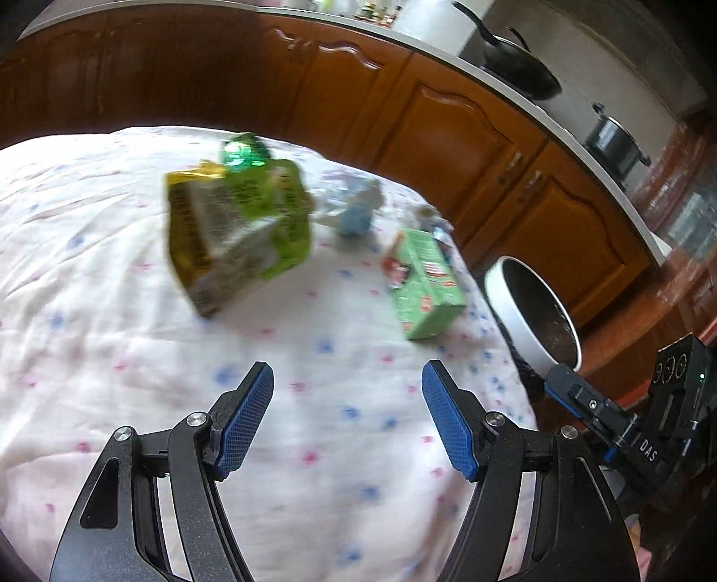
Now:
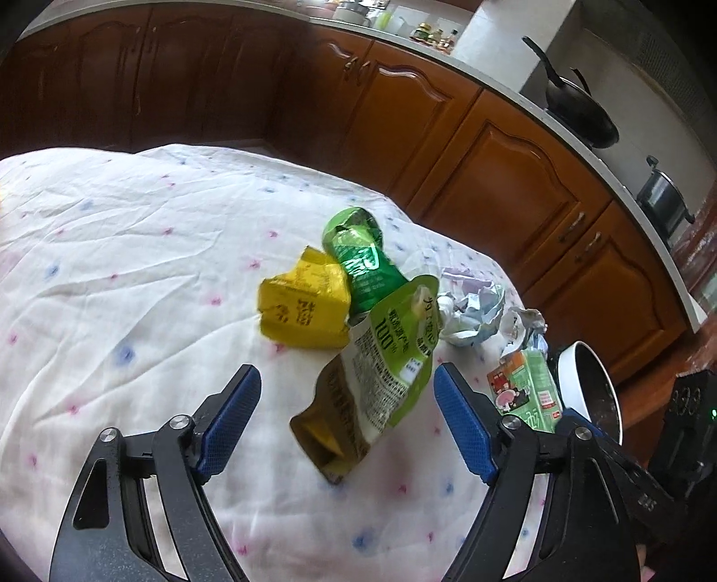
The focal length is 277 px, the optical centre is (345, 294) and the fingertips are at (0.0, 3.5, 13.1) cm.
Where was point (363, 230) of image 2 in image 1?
[245, 144]
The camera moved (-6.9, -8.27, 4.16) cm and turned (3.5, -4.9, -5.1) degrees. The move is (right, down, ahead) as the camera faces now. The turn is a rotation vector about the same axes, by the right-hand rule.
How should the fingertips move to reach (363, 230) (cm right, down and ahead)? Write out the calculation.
Match in image 1: (245, 144)
Lens distortion: too large to triangulate
Estimated depth ≈ 17.4 cm
Right of the camera = (x - centre x) · depth / focal length = (363 - 345) · 17.4 / 277 = 1.1 cm
Down from the camera = (y - centre y) · depth / focal length = (230 - 294) · 17.4 / 277 = -4.0 cm
From the fingertips = (right, down, depth) - fingertips = (1.1, -4.0, 17.4) - (0.0, 3.5, 13.1) = (1.1, -7.5, 4.3) cm
Between the fingers? no
